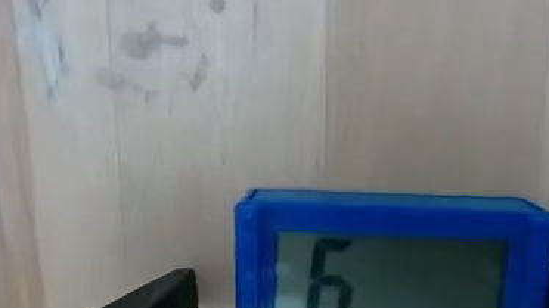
If I drew a straight line from the point at (399, 242) to the point at (0, 44), how long would it be? (Unit: centimetres) 9.5 cm
What distance is there between the point at (409, 40) and the point at (328, 292)? (Unit: centimetres) 5.5 cm
So how far away from us is the point at (43, 140) in this picture? (Unit: centimetres) 11.2 cm
What's the z-distance of the point at (275, 249) from the camera? (Unit: centimetres) 9.6 cm
Determine whether the point at (399, 242) is positioned at a distance of less than 20 cm from the camera. Answer yes or no. Yes
In this picture, how far from the camera is the point at (0, 44)? (Unit: centimetres) 11.1 cm
Report the depth value at the point at (409, 40). (Unit: centimetres) 10.0 cm
How distant is the point at (43, 140) from the point at (275, 249)? (Unit: centimetres) 5.8 cm
